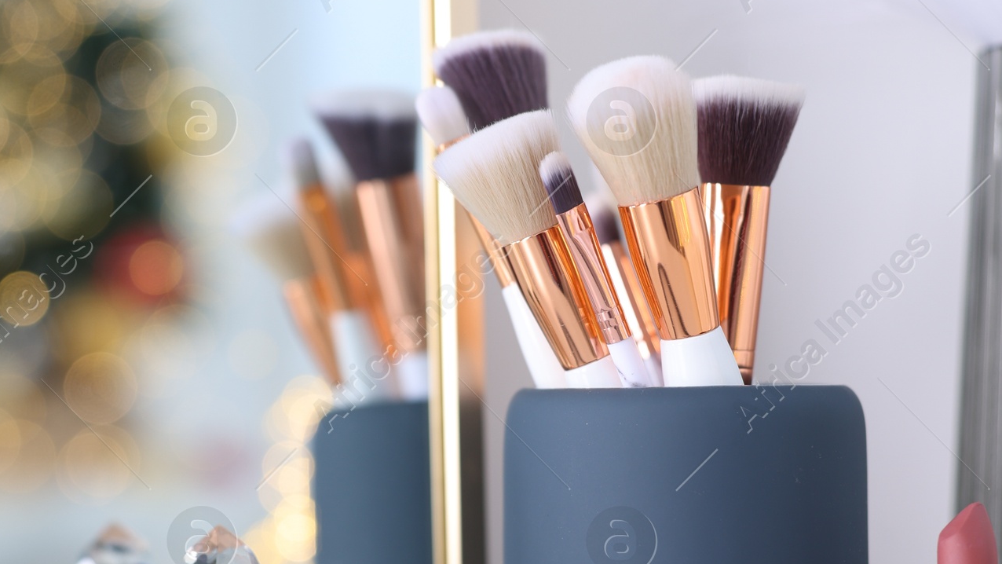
Operator: Need depth of the makeup brush at pixel (659,204) from the camera.
Robot: About 557 millimetres.
Operator: How much distance separates the camera from the point at (356,46)?
Robot: About 661 millimetres.
Operator: Work out how far the point at (184,426) is from the camera's viewpoint.
Robot: About 645 millimetres.
Operator: What's the camera depth reading for the point at (880,299)?
Robot: About 713 millimetres.
